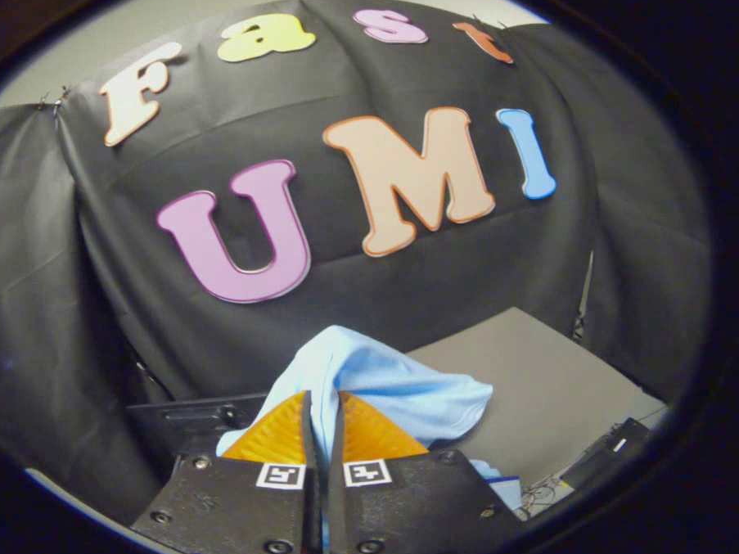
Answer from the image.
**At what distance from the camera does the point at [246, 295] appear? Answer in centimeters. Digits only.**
40.2

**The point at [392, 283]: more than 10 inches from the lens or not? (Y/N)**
Y

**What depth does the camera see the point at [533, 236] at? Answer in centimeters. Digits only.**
48.3

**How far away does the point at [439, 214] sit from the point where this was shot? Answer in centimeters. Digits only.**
42.4

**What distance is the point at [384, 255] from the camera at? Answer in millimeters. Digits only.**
427

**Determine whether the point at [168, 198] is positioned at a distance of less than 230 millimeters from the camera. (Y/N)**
N

